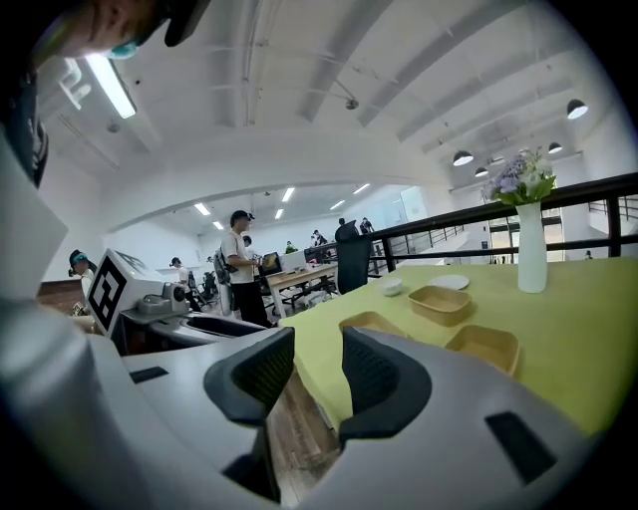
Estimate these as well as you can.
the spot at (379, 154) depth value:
320cm.
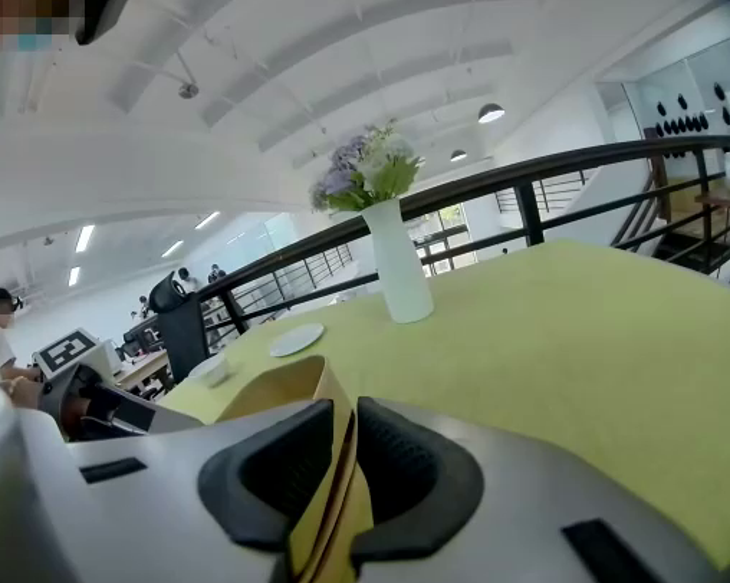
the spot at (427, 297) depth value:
41cm.
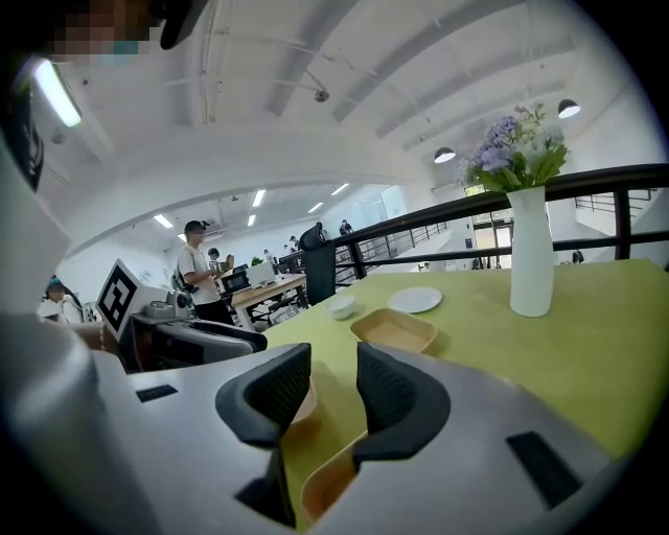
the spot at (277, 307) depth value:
129cm.
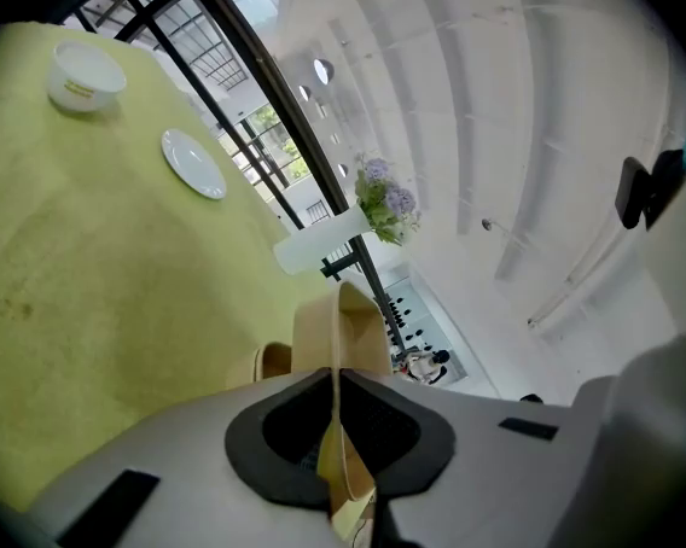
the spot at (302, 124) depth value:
50cm.
